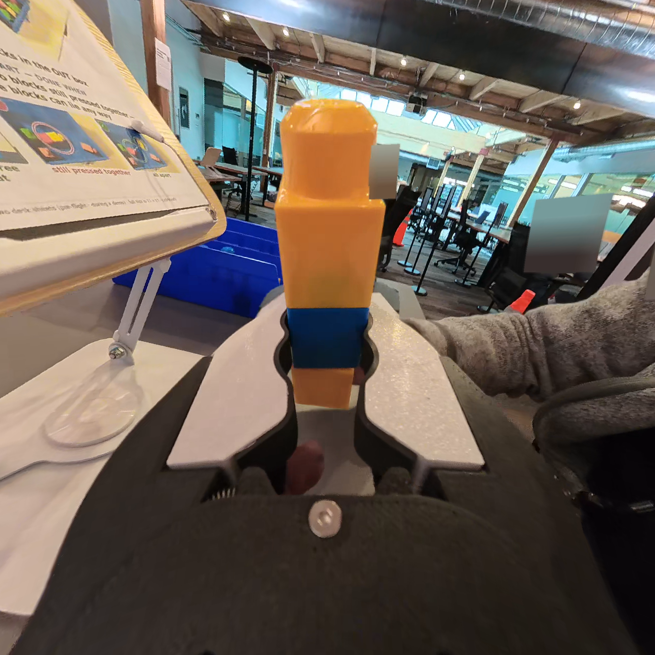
The yellow bottom block at pixel <322, 386> and the yellow top block at pixel <328, 241> are 7.7 centimeters apart.
The vector from the tilted instruction board at pixel <88, 159> to pixel <361, 319> has a length of 20.9 centimeters.
Pixel <648, 161> and the grey sleeve at pixel <514, 340> sit about 725.6 centimeters from each other.
Judging by eye, the yellow top block at pixel <328, 241> is 8.4 centimeters from the camera.
